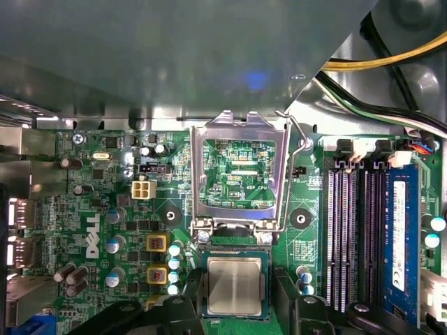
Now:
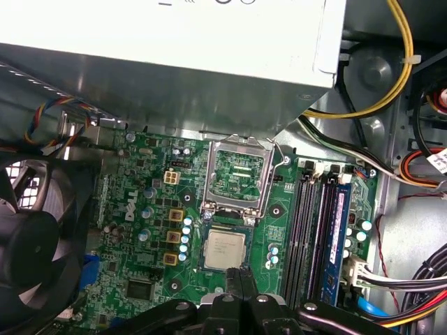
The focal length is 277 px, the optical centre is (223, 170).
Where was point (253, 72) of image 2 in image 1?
out of view
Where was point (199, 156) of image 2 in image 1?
[180, 154]
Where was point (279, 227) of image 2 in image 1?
[307, 241]
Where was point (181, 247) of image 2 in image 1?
[171, 288]
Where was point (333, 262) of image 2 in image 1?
[401, 287]
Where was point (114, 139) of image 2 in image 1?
[57, 145]
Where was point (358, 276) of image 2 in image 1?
[442, 305]
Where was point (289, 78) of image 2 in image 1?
out of view
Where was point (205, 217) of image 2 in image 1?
[200, 240]
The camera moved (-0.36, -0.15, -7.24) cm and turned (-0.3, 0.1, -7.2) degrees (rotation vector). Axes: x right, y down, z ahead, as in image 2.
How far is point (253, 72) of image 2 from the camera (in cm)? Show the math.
Same point in image 1: out of view, so can't triangulate
Estimated depth ≈ 9.2 cm
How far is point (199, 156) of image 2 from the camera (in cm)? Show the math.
Same point in image 1: (180, 154)
Lens distortion: small
Corrected for the turn = (180, 154) rotated by (0.3, -0.1, 7.2) degrees = (182, 147)
Disparity in x = 182 − 199 = -17 px
Pixels from centre = 182 − 223 = -41 px
Depth = (focal length × move right − pixels from centre × move ahead) / disparity = (277 × (-0.36) − (-41) × (-7.24)) / (-17) = (-99.72 − 296.84) / (-17) = -396.56 / (-17) = 23.3 cm
